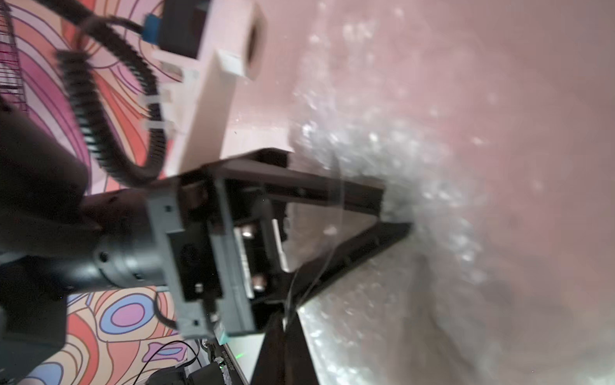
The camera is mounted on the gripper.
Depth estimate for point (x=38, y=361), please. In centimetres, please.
Approximately 14.5 centimetres.

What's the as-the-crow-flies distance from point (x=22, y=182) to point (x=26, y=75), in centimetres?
Approximately 52.3 centimetres.

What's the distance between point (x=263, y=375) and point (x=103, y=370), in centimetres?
Approximately 85.6 centimetres.

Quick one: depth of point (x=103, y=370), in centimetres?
Approximately 64.9 centimetres.

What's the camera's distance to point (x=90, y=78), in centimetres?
Approximately 8.3 centimetres.

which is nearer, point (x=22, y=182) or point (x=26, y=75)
Point (x=22, y=182).

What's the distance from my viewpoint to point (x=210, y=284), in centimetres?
Approximately 11.4 centimetres.

